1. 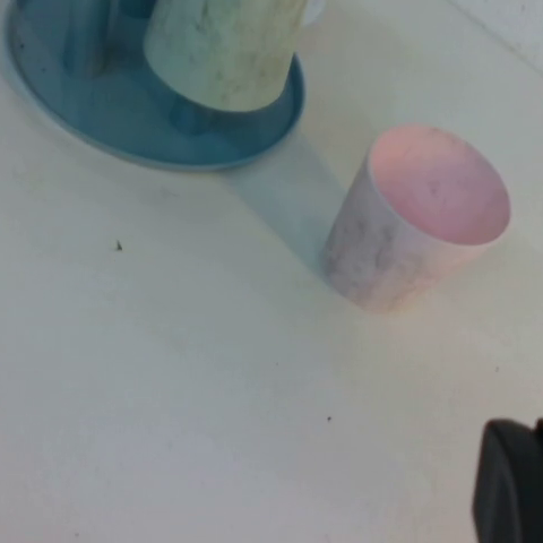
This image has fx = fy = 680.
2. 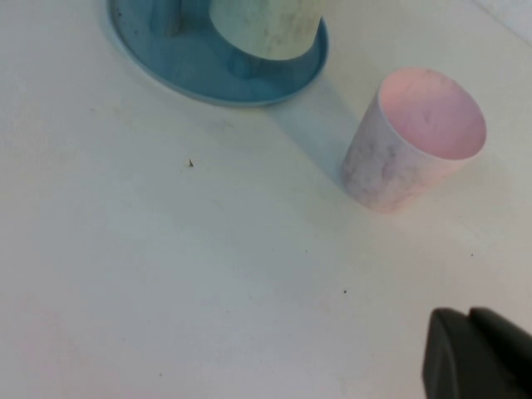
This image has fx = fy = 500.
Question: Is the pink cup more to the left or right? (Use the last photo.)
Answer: right

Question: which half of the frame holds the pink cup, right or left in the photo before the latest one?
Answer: right

